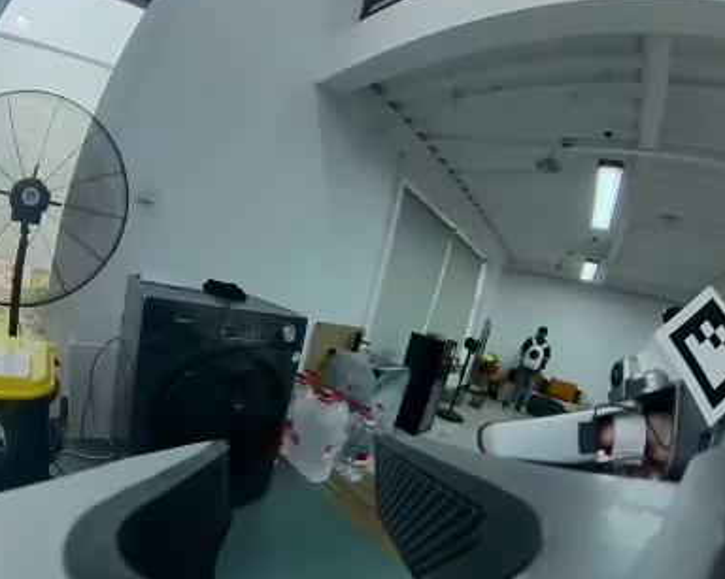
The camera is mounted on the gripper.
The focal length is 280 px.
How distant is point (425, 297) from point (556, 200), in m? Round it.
2.0 meters
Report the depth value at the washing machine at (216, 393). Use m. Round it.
0.8 meters
